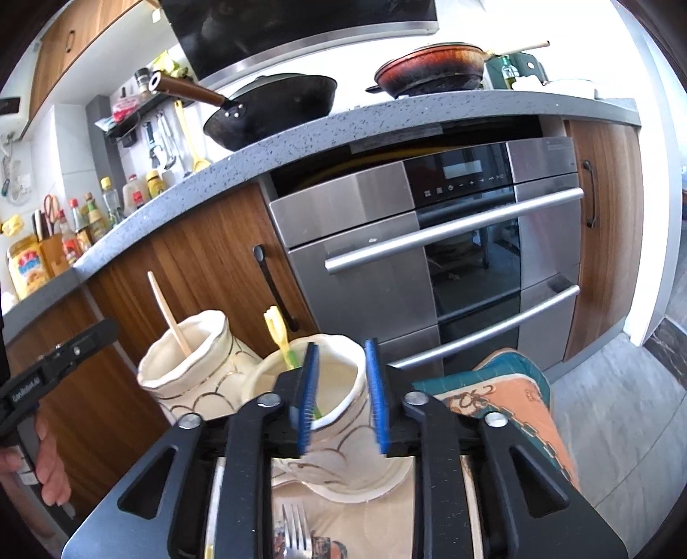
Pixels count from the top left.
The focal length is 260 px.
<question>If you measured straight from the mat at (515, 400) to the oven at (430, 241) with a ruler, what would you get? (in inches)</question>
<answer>The vector from the mat at (515, 400) to the oven at (430, 241) has a length of 9.0 inches.</answer>
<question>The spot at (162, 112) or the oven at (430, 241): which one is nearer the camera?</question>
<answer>Of the two, the spot at (162, 112) and the oven at (430, 241), the one nearest the camera is the oven at (430, 241).</answer>
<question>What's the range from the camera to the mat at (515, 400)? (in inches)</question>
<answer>Measured from the camera, the mat at (515, 400) is 7.3 inches away.</answer>
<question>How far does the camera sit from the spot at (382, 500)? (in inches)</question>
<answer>The image puts the spot at (382, 500) at a depth of 6.0 inches.</answer>
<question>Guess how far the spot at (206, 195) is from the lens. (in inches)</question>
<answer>The image puts the spot at (206, 195) at a depth of 12.3 inches.</answer>
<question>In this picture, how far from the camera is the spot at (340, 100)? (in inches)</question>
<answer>From where the picture was taken, the spot at (340, 100) is about 29.7 inches away.</answer>
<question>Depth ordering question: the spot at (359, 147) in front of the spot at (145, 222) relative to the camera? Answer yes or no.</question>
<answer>no</answer>
